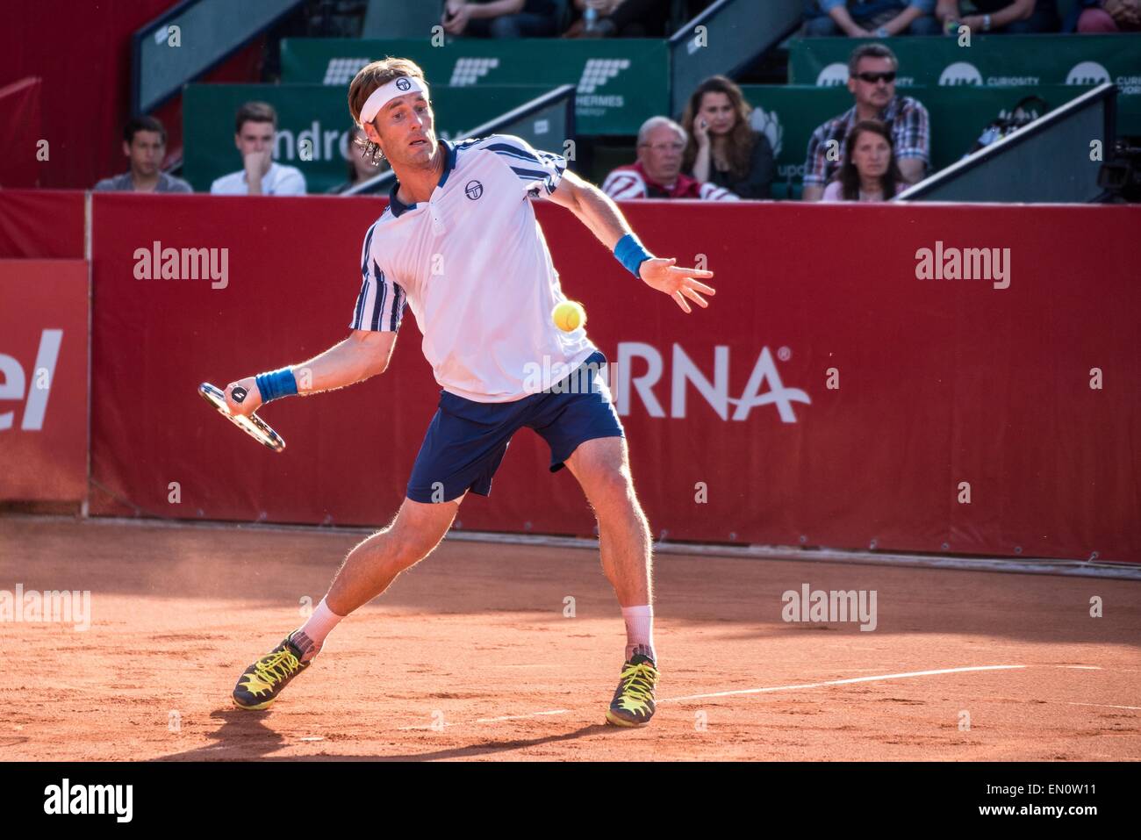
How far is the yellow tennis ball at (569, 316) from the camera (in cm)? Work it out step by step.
Opposite edges: (551, 316), (586, 316)
Real span ≈ 11.2 cm
Span in pixels = 586 - 551 = 35 px
Focal length ≈ 1700 px
Depth = focal length * real span / span in pixels = 1700 * 11.2 / 35 = 544.0 cm
